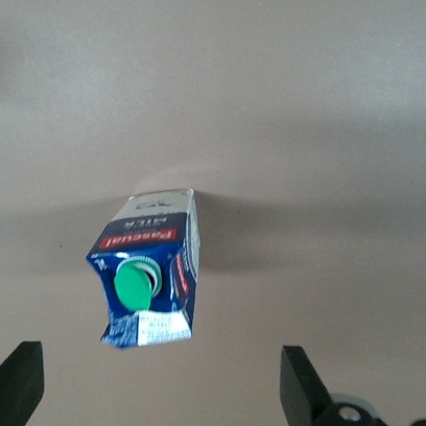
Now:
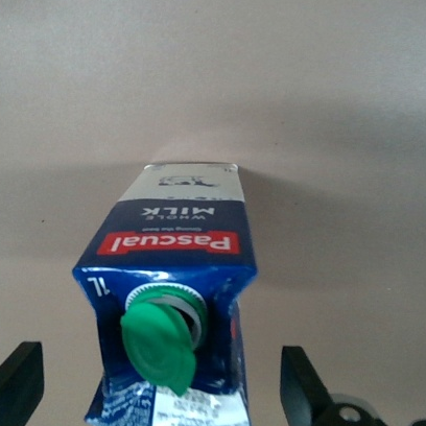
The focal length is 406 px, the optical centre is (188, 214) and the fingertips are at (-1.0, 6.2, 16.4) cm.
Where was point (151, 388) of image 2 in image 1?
[136, 318]
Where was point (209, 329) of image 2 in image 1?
[162, 281]
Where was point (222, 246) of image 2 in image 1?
[166, 236]
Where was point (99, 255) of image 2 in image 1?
[100, 248]
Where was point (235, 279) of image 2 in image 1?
[172, 251]
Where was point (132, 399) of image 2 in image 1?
[126, 326]
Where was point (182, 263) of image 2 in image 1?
[144, 247]
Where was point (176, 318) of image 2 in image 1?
[141, 273]
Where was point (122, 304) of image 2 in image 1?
[114, 272]
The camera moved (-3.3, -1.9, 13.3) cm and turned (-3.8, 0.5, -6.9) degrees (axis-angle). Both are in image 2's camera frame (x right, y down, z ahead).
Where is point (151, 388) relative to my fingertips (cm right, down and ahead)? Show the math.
Same point in image 1: (136, 318)
Lens distortion: small
Without the rotation = (136, 318) rotated by (3.8, -0.5, 6.9) degrees = (123, 283)
Shift in y = 283 − 388 = -105 px
Pixels from centre = 283 − 214 = 69 px
Depth = (focal length × move down − pixels from centre × move ahead) ÷ shift = (406 × (-1.9) − 69 × 13.3) ÷ (-105) = (-771.4 − 917.7) ÷ (-105) = -1689.1 ÷ (-105) = 16.1 cm
Right of the camera = (x − centre x) × depth ÷ focal length = (151 − 188) × 16.1 ÷ 406 = -1.5 cm
Down from the camera = (y − centre y) × depth ÷ focal length = (388 − 214) × 16.1 ÷ 406 = 6.9 cm
From the fingertips = (right, down, depth) − fingertips = (-1.5, 6.9, 16.1) − (-1.0, 6.2, 16.4) = (-0.5, 0.7, -0.3) cm
Between the fingers? yes
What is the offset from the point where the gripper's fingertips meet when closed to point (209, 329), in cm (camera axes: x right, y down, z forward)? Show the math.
Same point in image 1: (162, 281)
Lens distortion: small
Without the rotation = (162, 281) rotated by (3.8, -0.5, 6.9) degrees = (152, 250)
Shift in y = 250 − 329 = -79 px
Pixels from centre = 250 − 214 = 36 px
Depth = (focal length × move down − pixels from centre × move ahead) ÷ shift = (406 × (-1.9) − 36 × 13.3) ÷ (-79) = (-771.4 − 478.8) ÷ (-79) = -1250.2 ÷ (-79) = 15.8 cm
Right of the camera = (x − centre x) × depth ÷ focal length = (209 − 188) × 15.8 ÷ 406 = 0.8 cm
Down from the camera = (y − centre y) × depth ÷ focal length = (329 − 214) × 15.8 ÷ 406 = 4.5 cm
From the fingertips = (right, down, depth) − fingertips = (0.8, 4.5, 15.8) − (-1.0, 6.2, 16.4) = (1.8, -1.7, -0.6) cm
Between the fingers? maybe
